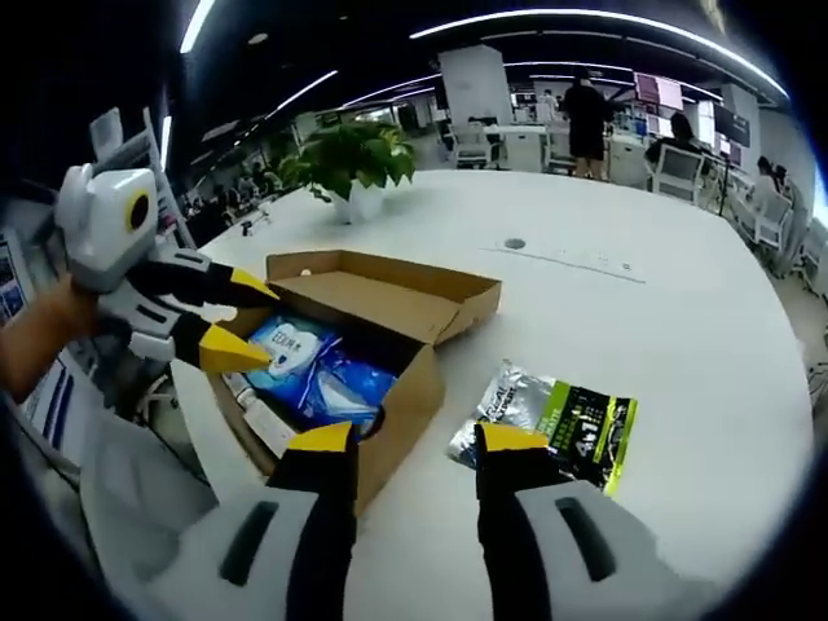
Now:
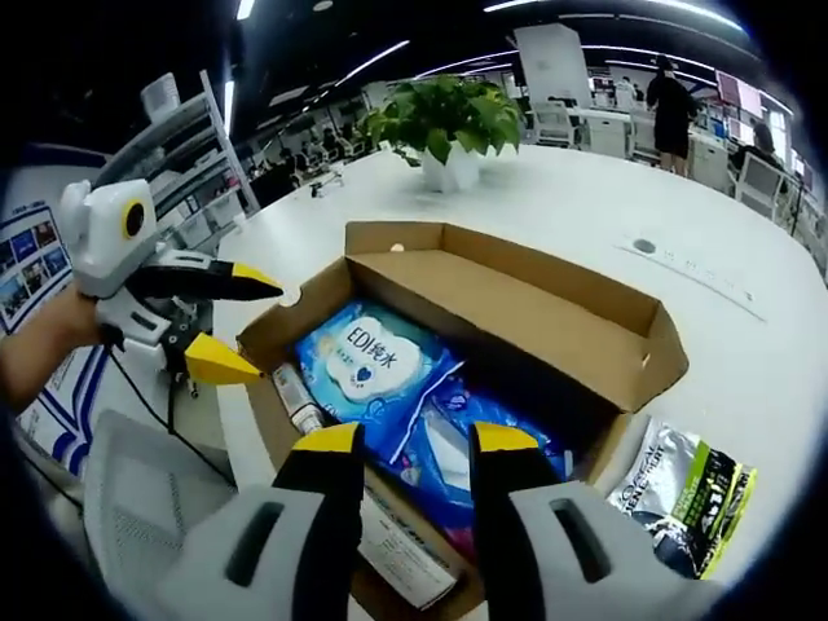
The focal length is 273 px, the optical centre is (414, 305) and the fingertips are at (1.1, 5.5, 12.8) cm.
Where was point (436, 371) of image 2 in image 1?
[323, 346]
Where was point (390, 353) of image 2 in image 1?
[298, 343]
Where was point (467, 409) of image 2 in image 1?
[345, 366]
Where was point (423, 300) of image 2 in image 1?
[322, 306]
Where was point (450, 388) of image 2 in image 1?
[336, 357]
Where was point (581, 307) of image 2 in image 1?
[432, 294]
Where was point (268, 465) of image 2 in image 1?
[233, 443]
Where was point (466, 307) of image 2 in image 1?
[350, 306]
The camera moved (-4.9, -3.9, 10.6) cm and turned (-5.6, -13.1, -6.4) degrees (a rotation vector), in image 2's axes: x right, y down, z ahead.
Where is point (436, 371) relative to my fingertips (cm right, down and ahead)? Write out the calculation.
In image 1: (323, 346)
Lens distortion: small
Corrected for the turn = (323, 346) rotated by (5.6, 13.1, 6.4) degrees = (387, 311)
Parallax in y = 311 - 371 = -60 px
Pixels from centre = 311 - 305 = 6 px
Depth = (focal length * move down - pixels from centre * move ahead) / parallax = (273 * (-3.9) - 6 * 10.6) / (-60) = (-1064.7 - 63.6) / (-60) = -1128.3 / (-60) = 18.8 cm
Right of the camera = (x - centre x) * depth / focal length = (436 - 414) * 18.8 / 273 = 1.5 cm
Down from the camera = (y - centre y) * depth / focal length = (371 - 305) * 18.8 / 273 = 4.5 cm
From the fingertips = (right, down, depth) - fingertips = (1.5, 4.5, 18.8) - (1.1, 5.5, 12.8) = (0.4, -1.0, 6.0) cm
Between the fingers? no
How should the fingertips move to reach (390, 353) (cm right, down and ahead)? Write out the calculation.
In image 1: (298, 343)
Lens distortion: small
Corrected for the turn = (298, 343) rotated by (5.6, 13.1, 6.4) degrees = (365, 306)
Parallax in y = 306 - 353 = -47 px
Pixels from centre = 306 - 305 = 1 px
Depth = (focal length * move down - pixels from centre * move ahead) / parallax = (273 * (-3.9) - 1 * 10.6) / (-47) = (-1064.7 - 10.6) / (-47) = -1075.3 / (-47) = 22.9 cm
Right of the camera = (x - centre x) * depth / focal length = (390 - 414) * 22.9 / 273 = -2.0 cm
Down from the camera = (y - centre y) * depth / focal length = (353 - 305) * 22.9 / 273 = 4.0 cm
From the fingertips = (right, down, depth) - fingertips = (-2.0, 4.0, 22.9) - (1.1, 5.5, 12.8) = (-3.1, -1.5, 10.1) cm
Between the fingers? no
